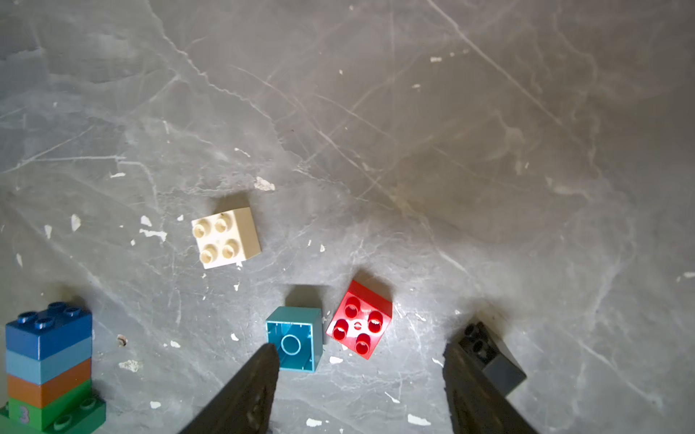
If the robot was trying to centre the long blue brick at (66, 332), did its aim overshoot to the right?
yes
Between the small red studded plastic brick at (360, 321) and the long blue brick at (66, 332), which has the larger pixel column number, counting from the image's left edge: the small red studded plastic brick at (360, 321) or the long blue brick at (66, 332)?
the small red studded plastic brick
